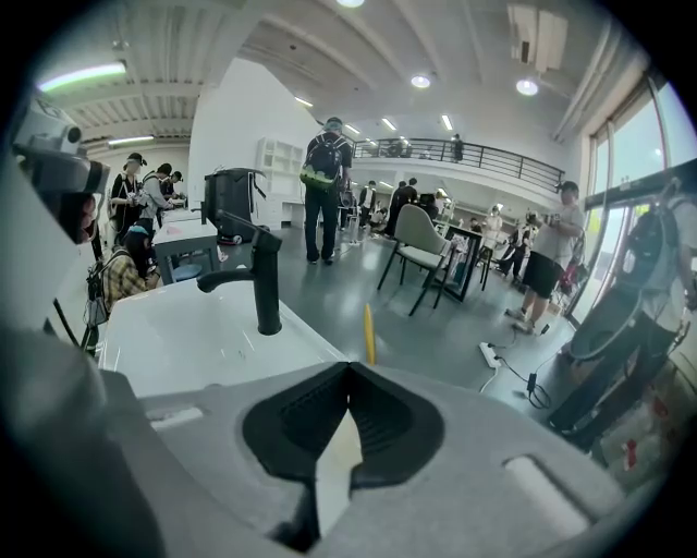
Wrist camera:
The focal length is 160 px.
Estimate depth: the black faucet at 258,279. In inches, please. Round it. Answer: 9 in
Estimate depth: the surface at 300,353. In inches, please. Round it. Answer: 10 in
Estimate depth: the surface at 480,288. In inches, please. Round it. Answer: 88 in
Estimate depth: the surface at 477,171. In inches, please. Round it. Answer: 144 in
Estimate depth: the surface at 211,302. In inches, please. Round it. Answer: 13 in
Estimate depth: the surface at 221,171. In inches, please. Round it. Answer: 64 in
